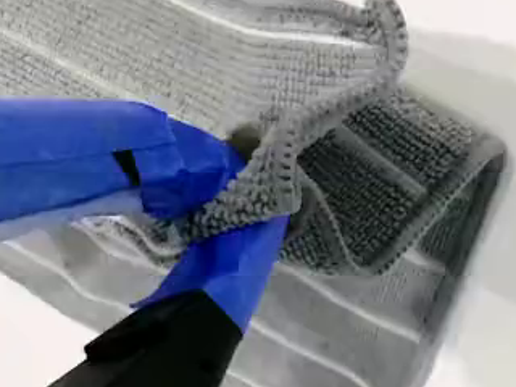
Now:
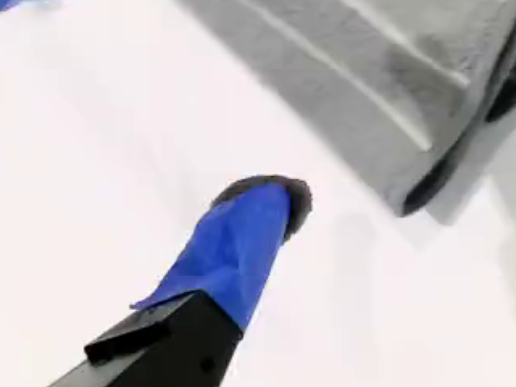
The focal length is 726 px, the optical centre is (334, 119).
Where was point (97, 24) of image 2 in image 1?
out of view
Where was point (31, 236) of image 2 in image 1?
out of view
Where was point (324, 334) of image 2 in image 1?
out of view
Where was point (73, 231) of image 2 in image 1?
out of view
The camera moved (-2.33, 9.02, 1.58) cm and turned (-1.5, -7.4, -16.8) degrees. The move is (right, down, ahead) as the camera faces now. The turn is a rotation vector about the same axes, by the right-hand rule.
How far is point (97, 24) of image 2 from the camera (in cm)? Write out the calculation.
Match in image 1: out of view, so can't triangulate
Depth ≈ 31.8 cm
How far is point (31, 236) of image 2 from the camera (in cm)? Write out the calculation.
Match in image 1: out of view, so can't triangulate
Depth ≈ 37.1 cm
